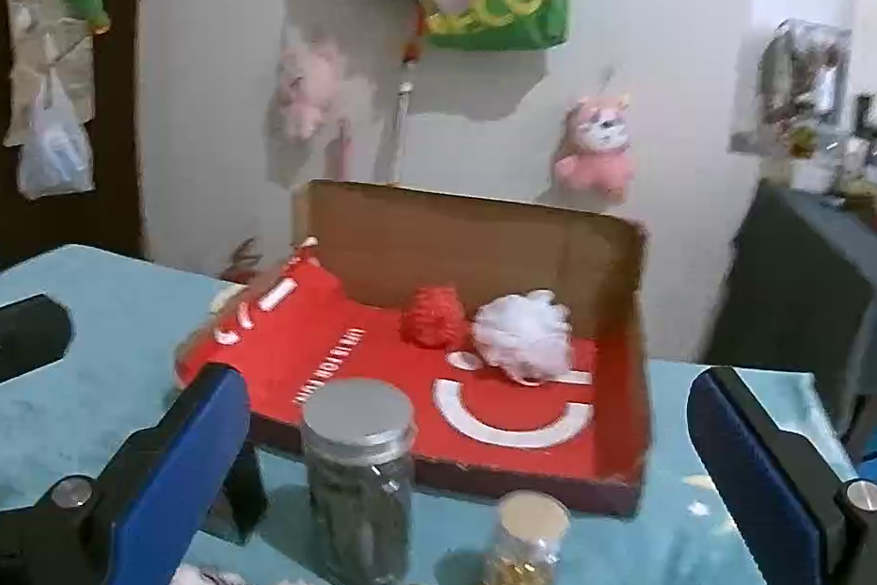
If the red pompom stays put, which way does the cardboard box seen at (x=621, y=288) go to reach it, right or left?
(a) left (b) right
(a) left
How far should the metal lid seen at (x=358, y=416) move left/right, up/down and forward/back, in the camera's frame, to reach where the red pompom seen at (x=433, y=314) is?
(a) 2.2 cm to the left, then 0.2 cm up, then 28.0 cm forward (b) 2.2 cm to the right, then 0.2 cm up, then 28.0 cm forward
(b) 2.2 cm to the right, then 0.2 cm up, then 28.0 cm forward
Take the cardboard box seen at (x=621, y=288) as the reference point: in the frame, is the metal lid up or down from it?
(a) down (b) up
(a) down
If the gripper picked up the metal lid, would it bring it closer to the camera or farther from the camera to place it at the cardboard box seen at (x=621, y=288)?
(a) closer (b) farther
(b) farther
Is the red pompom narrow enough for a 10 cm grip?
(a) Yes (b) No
(a) Yes
